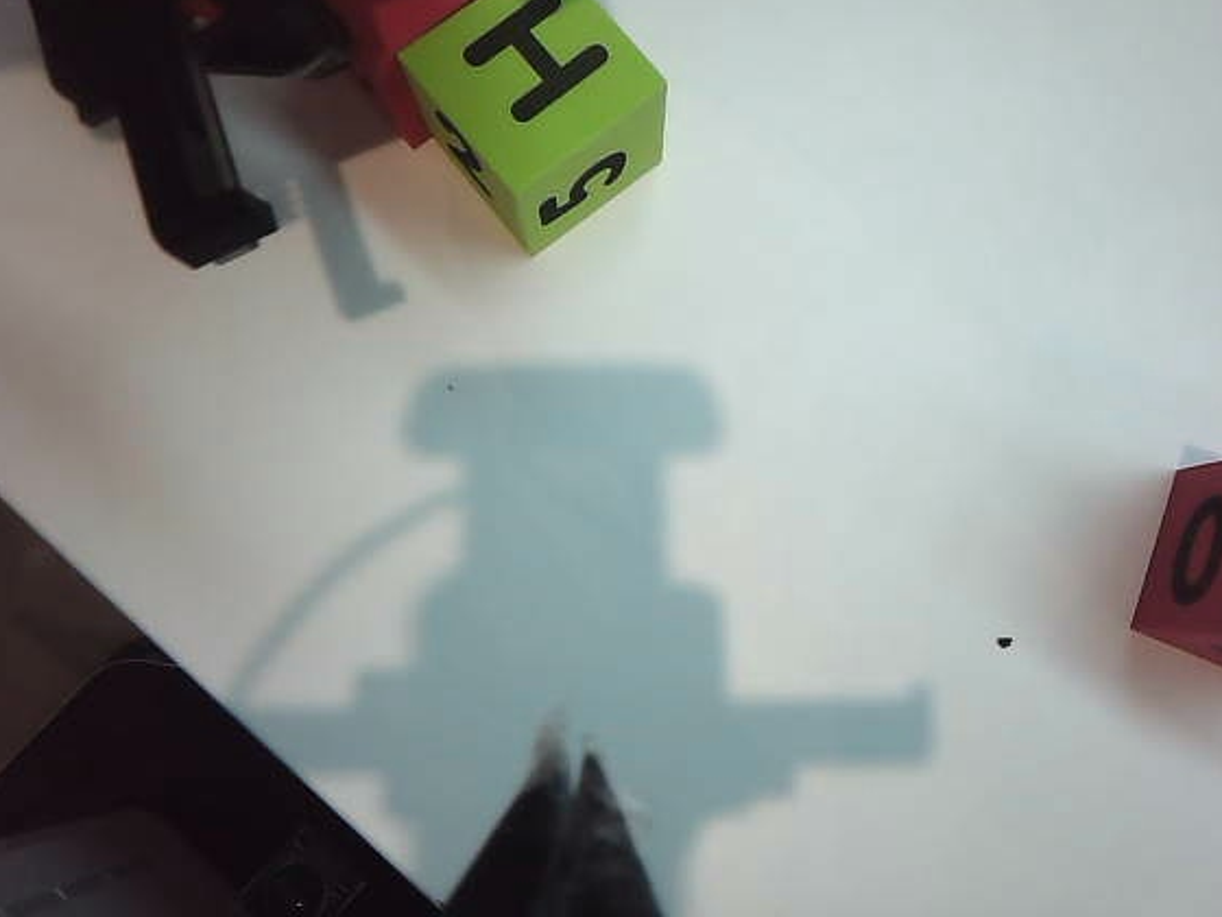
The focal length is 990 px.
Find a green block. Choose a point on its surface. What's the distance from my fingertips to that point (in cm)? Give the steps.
Where the fingertips would meet: at (572, 776), depth ≈ 9.6 cm
Green block: at (537, 92), depth ≈ 26.2 cm
Ahead = object depth − fingertip depth = 26.2 − 9.6 = 16.6 cm
Right of the fingertips ≈ -2.5 cm
Down from the fingertips ≈ -11.6 cm
Distance = √(ahead² + right² + down²) = √(16.6² + (-2.5)² + (-11.6)²) = 20.4 cm
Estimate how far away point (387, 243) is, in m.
0.304
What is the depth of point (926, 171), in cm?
31.7
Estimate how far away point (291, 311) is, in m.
0.298
